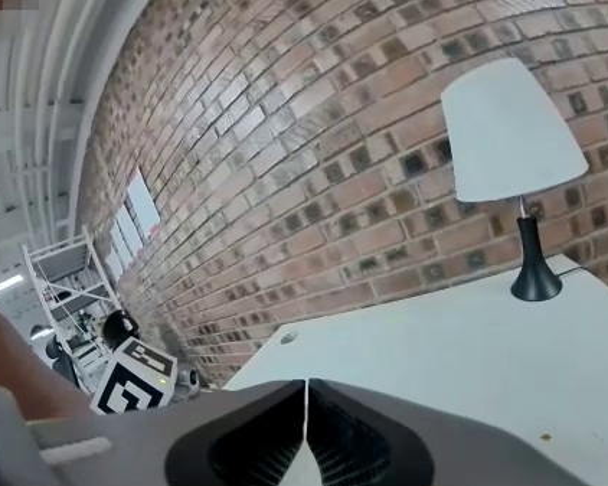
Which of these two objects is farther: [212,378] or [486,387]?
[212,378]

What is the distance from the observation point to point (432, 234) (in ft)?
1.461

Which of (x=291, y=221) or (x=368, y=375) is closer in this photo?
(x=368, y=375)

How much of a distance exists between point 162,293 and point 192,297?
325 millimetres

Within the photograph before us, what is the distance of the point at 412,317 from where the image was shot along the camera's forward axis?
16.20 inches

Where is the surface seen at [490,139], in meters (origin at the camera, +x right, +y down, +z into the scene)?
(0.240, -0.143, 0.222)

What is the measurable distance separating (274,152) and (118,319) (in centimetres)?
120.7

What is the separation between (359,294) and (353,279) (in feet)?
0.159

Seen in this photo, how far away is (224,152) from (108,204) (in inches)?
47.06

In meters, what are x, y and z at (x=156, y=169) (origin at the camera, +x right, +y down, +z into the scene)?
(-0.634, -0.334, 0.830)

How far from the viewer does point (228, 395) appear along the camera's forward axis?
0.074 metres

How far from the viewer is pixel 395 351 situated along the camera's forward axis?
13.42 inches

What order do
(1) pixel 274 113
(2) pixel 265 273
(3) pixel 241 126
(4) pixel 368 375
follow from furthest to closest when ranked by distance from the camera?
1. (2) pixel 265 273
2. (3) pixel 241 126
3. (1) pixel 274 113
4. (4) pixel 368 375

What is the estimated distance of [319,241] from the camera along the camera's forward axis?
0.579 m

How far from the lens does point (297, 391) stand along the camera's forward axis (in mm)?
86

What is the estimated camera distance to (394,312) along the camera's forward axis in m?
0.471

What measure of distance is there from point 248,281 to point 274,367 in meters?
0.342

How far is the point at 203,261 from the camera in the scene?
0.830 meters

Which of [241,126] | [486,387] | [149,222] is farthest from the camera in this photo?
[149,222]

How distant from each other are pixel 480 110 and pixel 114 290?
2.510m

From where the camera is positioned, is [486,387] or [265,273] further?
[265,273]

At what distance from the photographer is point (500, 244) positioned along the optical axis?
1.235 feet

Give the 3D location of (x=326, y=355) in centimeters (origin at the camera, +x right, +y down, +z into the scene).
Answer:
(4.8, 24.1, 42.6)
